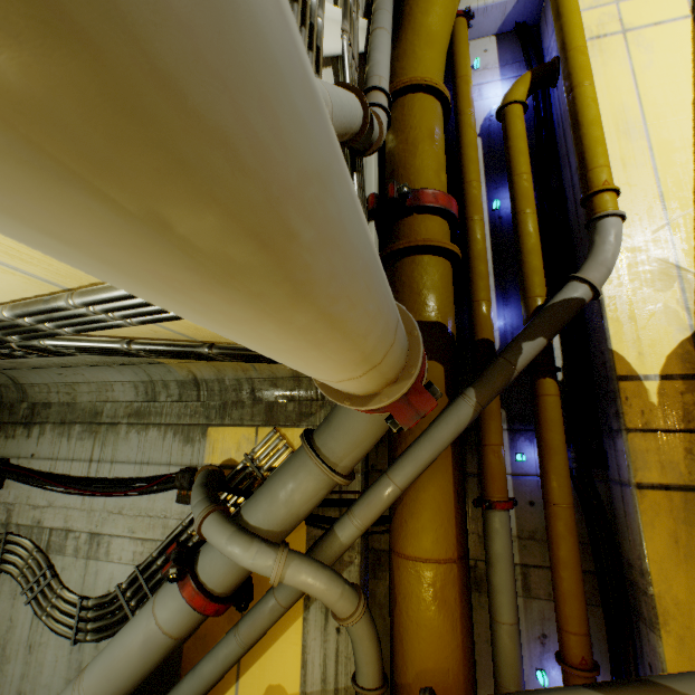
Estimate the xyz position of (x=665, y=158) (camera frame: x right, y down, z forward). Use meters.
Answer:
(3.28, -1.96, 3.70)

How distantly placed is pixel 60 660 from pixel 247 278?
591cm

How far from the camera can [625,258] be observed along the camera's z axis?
357cm

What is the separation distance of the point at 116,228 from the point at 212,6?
0.23 m

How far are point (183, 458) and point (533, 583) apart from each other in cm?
396

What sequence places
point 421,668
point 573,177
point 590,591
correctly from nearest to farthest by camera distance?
1. point 421,668
2. point 590,591
3. point 573,177

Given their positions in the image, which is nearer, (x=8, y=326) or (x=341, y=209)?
(x=341, y=209)

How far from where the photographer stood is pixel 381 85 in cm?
334

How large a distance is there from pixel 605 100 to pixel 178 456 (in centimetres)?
640

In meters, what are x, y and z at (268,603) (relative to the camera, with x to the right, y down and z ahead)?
(-0.72, 2.33, 3.27)

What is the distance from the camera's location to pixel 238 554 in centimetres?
289

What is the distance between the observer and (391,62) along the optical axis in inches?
183

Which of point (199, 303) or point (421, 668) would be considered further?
point (421, 668)

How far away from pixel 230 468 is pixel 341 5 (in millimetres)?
4564

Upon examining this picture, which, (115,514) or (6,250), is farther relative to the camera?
(115,514)

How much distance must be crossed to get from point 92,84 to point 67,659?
19.9 feet

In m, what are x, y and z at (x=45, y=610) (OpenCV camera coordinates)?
(-3.51, 3.05, 4.16)

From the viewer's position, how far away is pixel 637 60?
4019 mm

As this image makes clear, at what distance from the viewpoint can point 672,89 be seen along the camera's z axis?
12.6 feet

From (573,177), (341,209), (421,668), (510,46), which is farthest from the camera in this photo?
(510,46)

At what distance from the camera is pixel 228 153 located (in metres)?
0.39

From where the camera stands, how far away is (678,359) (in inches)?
128

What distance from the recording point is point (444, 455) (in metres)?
3.36
